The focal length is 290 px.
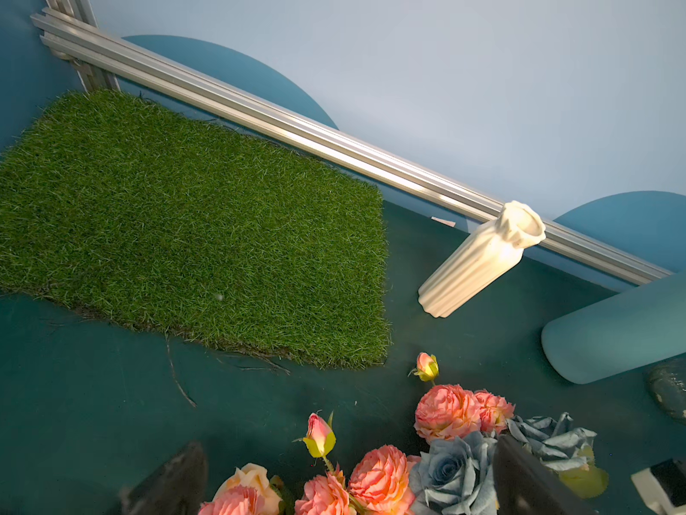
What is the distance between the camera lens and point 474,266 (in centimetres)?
32.2

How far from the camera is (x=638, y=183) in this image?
0.425 m

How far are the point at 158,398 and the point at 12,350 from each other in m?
0.137

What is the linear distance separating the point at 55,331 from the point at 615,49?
64.9 cm

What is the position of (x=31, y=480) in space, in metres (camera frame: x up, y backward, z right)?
(-0.170, -0.228, -0.256)

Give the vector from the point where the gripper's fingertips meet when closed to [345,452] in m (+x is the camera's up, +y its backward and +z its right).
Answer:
(-0.139, -0.205, 0.001)

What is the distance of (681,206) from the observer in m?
0.434

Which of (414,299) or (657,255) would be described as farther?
(657,255)

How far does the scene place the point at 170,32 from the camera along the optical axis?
40.9 cm

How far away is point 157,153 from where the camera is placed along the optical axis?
0.414m

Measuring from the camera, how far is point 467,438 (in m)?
0.257

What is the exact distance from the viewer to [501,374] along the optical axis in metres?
0.396

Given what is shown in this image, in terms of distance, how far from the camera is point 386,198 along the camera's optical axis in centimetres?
51.1

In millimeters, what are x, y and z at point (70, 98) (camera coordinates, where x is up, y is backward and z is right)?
(205, -424, -378)

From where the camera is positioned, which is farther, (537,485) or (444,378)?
(444,378)

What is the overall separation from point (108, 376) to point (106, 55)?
0.379m

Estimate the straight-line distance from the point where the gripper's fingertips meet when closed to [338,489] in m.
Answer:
0.181

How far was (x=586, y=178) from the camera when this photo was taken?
1.426ft

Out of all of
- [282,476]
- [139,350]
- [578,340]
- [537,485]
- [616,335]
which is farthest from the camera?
[578,340]

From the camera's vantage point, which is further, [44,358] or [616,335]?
[616,335]

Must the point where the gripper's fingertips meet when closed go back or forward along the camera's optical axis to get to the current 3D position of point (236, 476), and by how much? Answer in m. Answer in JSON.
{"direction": "forward", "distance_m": 0.150}

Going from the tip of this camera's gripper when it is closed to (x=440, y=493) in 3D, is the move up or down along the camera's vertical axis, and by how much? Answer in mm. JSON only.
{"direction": "down", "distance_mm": 124}

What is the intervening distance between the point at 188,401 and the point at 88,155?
325 mm

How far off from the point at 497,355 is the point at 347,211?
0.299 metres

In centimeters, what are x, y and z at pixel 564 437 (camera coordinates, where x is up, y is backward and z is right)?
(-15.7, -25.4, 20.8)

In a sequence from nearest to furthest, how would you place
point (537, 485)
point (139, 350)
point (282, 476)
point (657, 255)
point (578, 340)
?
point (537, 485)
point (282, 476)
point (139, 350)
point (578, 340)
point (657, 255)

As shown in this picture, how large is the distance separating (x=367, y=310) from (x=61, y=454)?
12.63 inches
